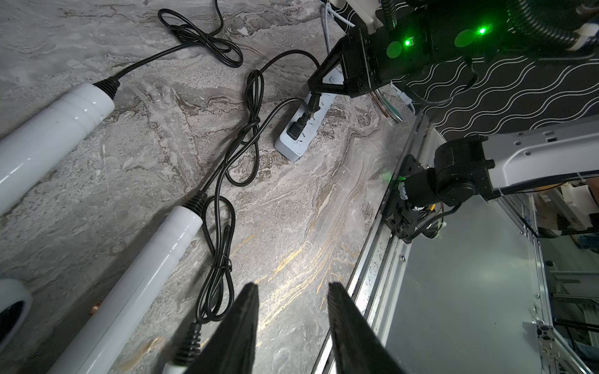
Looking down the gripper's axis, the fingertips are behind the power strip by 234 millimeters.
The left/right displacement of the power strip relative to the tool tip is 7 millimeters left.
